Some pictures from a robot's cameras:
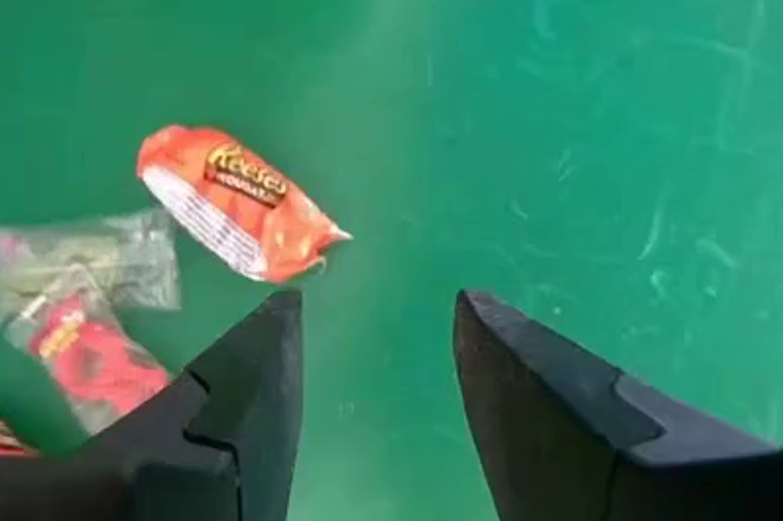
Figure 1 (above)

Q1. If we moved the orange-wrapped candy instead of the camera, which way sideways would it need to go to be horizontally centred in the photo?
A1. right

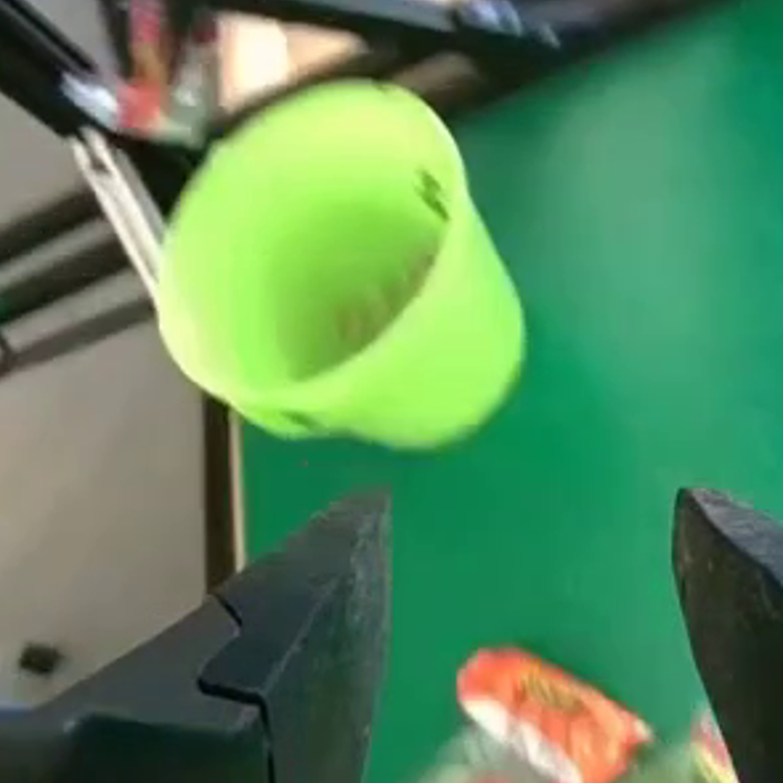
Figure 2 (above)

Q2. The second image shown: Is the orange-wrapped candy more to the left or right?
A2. right

